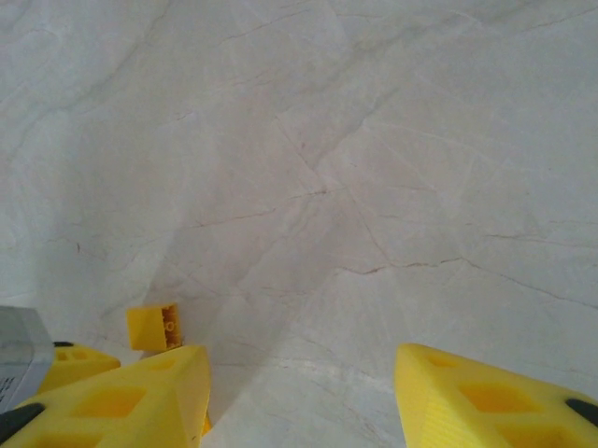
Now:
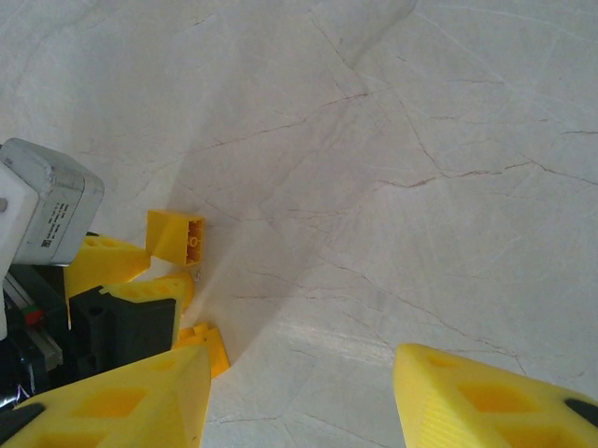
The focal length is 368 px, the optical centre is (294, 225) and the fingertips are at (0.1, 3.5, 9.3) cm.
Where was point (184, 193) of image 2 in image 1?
[168, 267]
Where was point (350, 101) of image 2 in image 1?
[312, 196]
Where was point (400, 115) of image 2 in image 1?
[354, 211]
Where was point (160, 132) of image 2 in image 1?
[146, 210]
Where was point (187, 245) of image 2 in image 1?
[164, 330]
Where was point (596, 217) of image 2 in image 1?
[513, 306]
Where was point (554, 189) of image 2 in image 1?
[480, 281]
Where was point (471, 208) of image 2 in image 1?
[415, 294]
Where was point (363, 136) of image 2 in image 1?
[323, 227]
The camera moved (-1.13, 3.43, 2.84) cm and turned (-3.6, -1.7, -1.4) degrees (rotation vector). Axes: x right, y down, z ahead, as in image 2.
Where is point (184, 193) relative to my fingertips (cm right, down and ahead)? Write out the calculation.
In image 1: (168, 267)
Lens distortion: small
Corrected for the turn = (168, 267) rotated by (3.6, 1.7, 1.4) degrees = (180, 241)
Shift in y = 241 - 193 = 48 px
Pixels from centre = 241 - 225 = 16 px
Depth = (focal length * move down - pixels from centre * move ahead) / shift = (368 * 3.43 - 16 * 2.84) / 48 = (1262.24 - 45.44) / 48 = 1216.8 / 48 = 25.3 cm
Right of the camera = (x - centre x) * depth / focal length = (184 - 294) * 25.3 / 368 = -7.6 cm
Down from the camera = (y - centre y) * depth / focal length = (193 - 225) * 25.3 / 368 = -2.2 cm
Offset = (right, down, depth) - fingertips = (-7.6, -2.2, 25.3) - (0.1, 3.5, 9.3) = (-7.7, -5.7, 16.0) cm
Would closing now pinch that exact spot? no
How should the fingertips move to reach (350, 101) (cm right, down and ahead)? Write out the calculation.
In image 1: (312, 196)
Lens distortion: small
Corrected for the turn = (312, 196) rotated by (3.6, 1.7, 1.4) degrees = (324, 173)
Shift in y = 173 - 101 = 72 px
Pixels from centre = 173 - 225 = -52 px
Depth = (focal length * move down - pixels from centre * move ahead) / shift = (368 * 3.43 - (-52) * 2.84) / 72 = (1262.24 - (-147.68)) / 72 = 1409.92 / 72 = 19.6 cm
Right of the camera = (x - centre x) * depth / focal length = (350 - 294) * 19.6 / 368 = 3.0 cm
Down from the camera = (y - centre y) * depth / focal length = (101 - 225) * 19.6 / 368 = -6.6 cm
Offset = (right, down, depth) - fingertips = (3.0, -6.6, 19.6) - (0.1, 3.5, 9.3) = (2.9, -10.1, 10.3) cm
Would closing now pinch that exact spot? no
